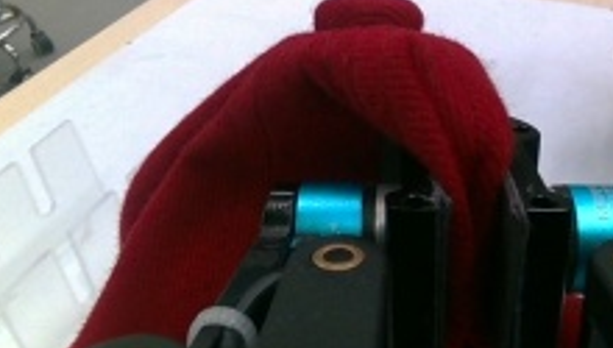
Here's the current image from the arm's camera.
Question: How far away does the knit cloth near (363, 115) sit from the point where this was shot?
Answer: Approximately 89 millimetres.

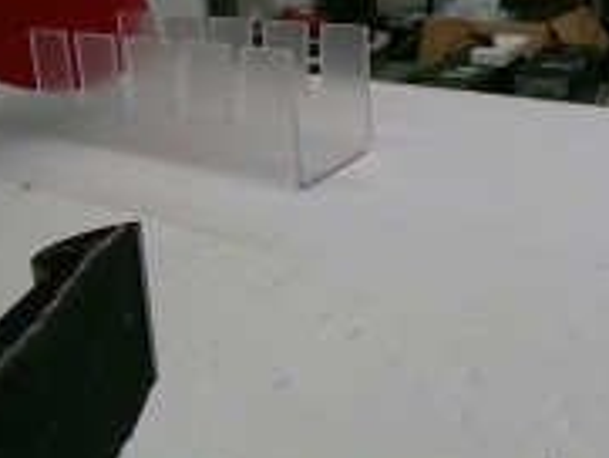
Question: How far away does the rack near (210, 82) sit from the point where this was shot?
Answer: Approximately 353 millimetres.

